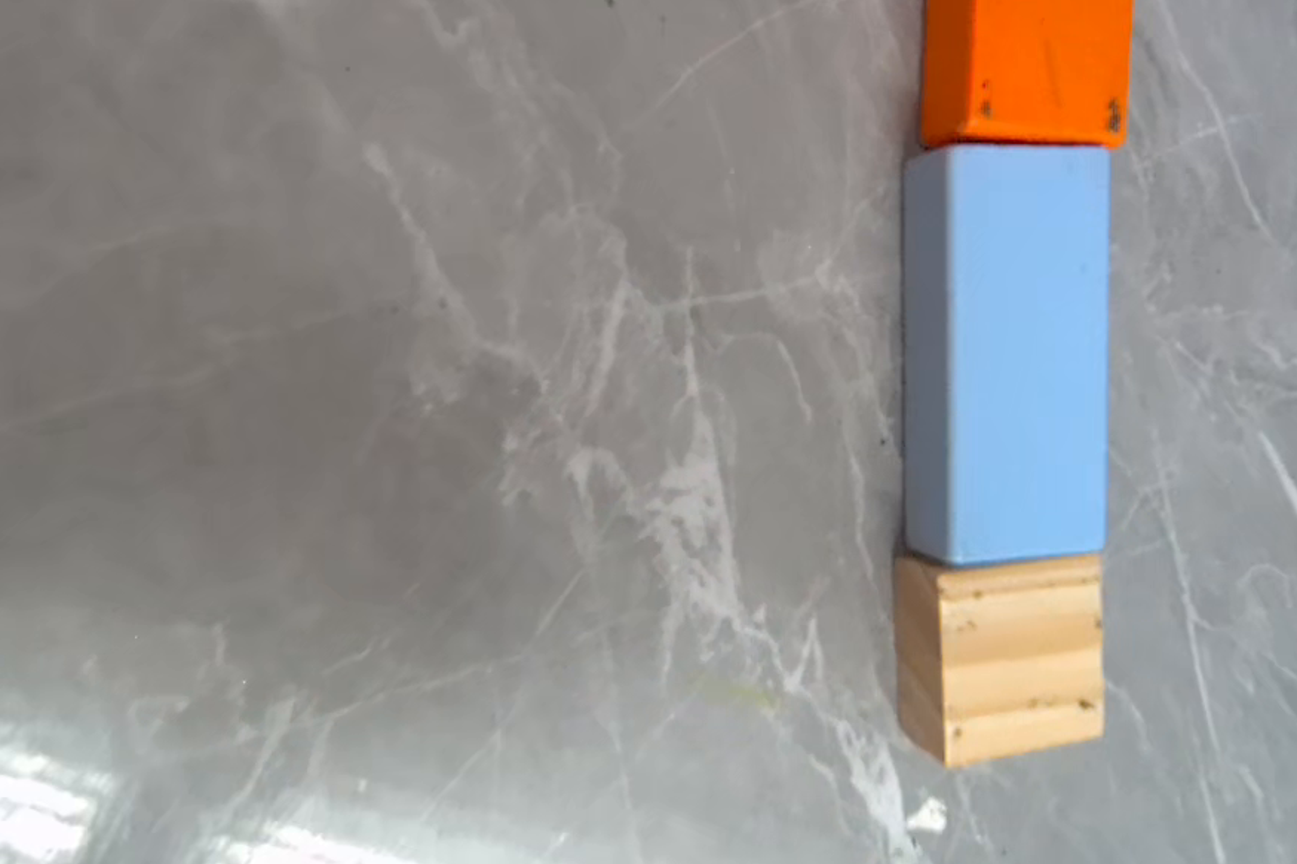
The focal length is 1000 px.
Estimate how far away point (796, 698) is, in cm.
16.6
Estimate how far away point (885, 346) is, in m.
0.166
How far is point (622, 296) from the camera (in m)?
0.153
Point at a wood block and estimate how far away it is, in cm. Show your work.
Location: (999, 634)
Endpoints: (898, 661), (1101, 656)
Size in pixels = sqrt((1101 - 898)^2 + (661 - 656)^2) = 203 px
Actual size ≈ 3.3 cm
Distance from the camera = focal length * actual size / size in pixels = 1000 * 3.3 / 203 = 16.3 cm
